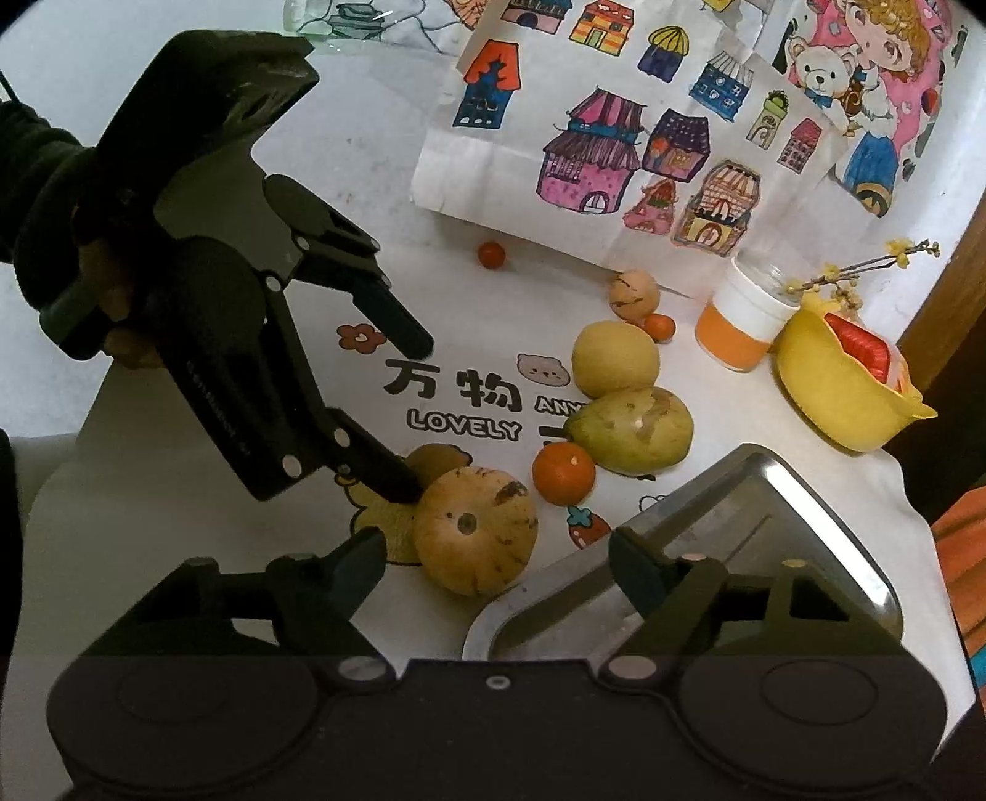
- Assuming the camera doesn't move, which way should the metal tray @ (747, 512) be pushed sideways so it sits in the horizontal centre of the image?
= left
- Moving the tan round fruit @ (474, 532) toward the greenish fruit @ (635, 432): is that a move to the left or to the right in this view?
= right
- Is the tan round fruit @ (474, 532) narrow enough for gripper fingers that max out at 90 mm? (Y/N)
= Y
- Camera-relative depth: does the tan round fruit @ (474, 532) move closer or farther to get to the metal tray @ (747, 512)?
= farther
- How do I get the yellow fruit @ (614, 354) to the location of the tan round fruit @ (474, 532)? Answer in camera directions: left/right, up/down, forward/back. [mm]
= left: 84 / down: 85 / back: 120
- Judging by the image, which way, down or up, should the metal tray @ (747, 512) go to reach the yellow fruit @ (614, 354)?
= up
